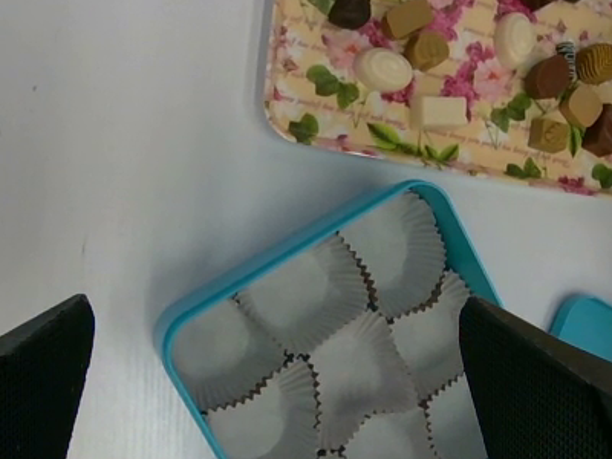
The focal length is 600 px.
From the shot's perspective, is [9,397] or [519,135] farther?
[519,135]

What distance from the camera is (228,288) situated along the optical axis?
0.316 metres

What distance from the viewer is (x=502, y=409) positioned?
4.90 inches

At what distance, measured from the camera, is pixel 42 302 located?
0.326 m

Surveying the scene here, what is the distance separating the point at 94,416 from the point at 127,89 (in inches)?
7.39

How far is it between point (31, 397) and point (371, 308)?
0.266 meters

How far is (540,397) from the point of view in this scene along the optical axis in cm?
10.6

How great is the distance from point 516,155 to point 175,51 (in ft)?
0.796

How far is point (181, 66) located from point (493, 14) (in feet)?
0.730

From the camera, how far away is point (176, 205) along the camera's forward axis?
0.352 metres

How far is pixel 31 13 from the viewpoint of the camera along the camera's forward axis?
0.330 metres

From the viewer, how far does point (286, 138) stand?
0.365m

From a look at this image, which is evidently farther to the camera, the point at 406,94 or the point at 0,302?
the point at 406,94

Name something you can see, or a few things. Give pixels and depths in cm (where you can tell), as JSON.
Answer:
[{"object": "flowered tray", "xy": [303, 123], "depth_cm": 37.8}, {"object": "box", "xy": [181, 329]}, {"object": "chocolate", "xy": [409, 17], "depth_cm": 38.3}]

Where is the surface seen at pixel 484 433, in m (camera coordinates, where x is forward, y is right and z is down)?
(0.136, 0.040, 0.046)

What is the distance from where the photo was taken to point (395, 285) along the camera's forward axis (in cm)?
37.7

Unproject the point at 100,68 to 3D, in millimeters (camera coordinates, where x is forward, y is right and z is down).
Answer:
(341, -118, -92)

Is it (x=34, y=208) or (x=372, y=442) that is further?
(x=372, y=442)
